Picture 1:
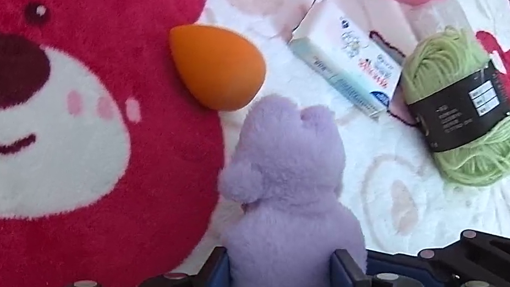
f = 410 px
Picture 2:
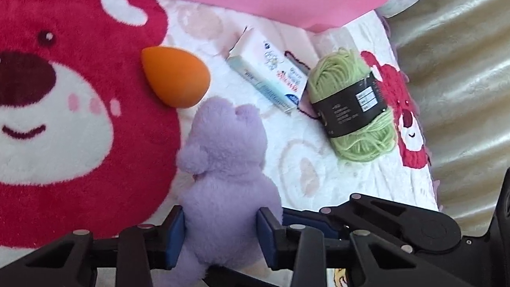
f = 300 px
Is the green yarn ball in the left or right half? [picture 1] Right
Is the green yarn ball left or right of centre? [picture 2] Right
